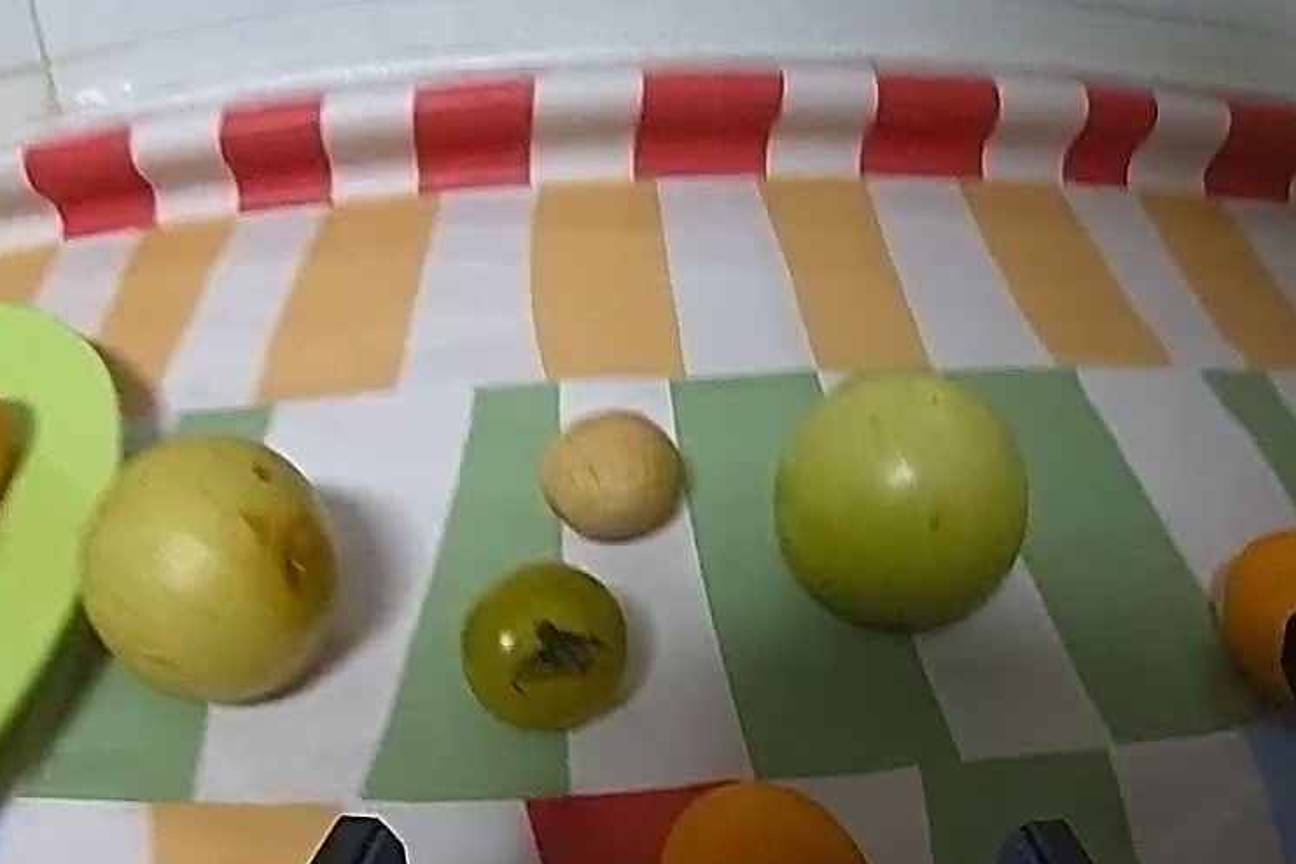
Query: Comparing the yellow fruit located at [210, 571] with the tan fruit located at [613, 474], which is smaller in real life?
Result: tan fruit
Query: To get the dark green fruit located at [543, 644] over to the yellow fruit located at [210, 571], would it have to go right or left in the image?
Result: left
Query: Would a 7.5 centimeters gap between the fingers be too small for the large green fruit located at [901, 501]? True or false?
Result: false
